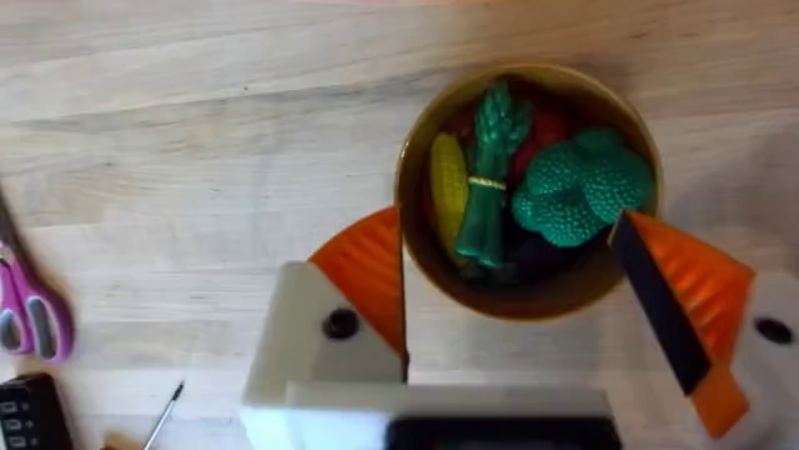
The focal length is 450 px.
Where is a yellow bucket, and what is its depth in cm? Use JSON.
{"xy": [425, 238], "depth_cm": 29.4}
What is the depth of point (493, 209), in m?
0.276
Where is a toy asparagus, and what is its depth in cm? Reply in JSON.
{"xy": [487, 175], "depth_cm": 27.6}
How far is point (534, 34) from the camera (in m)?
0.319
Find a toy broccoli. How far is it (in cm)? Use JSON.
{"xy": [582, 188], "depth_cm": 23.2}
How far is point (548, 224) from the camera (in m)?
0.244
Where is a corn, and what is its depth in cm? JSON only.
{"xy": [447, 188], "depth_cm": 28.9}
